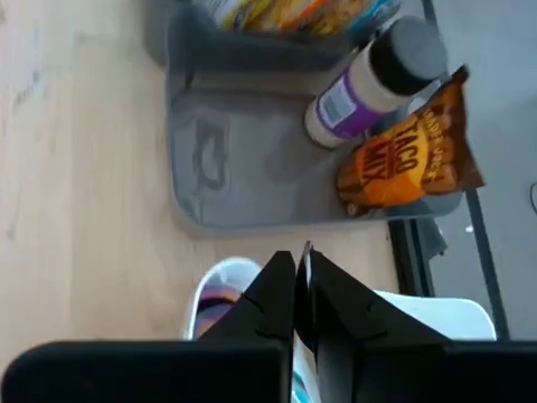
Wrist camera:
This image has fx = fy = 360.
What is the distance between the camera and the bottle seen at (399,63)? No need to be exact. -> 22 cm.
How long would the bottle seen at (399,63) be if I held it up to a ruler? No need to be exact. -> 12 cm.
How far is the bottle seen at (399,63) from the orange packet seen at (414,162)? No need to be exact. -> 6 cm.
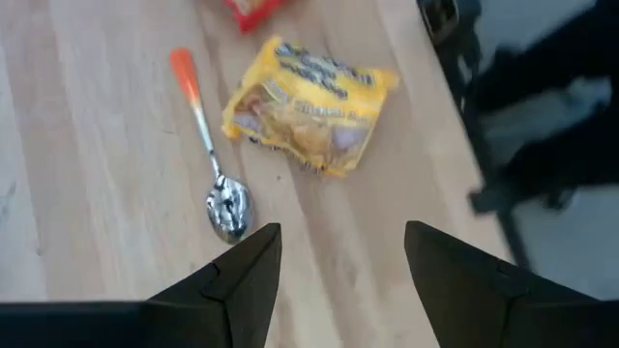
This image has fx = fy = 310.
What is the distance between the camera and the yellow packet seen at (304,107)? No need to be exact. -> 27 cm.
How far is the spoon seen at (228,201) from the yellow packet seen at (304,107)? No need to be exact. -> 10 cm.
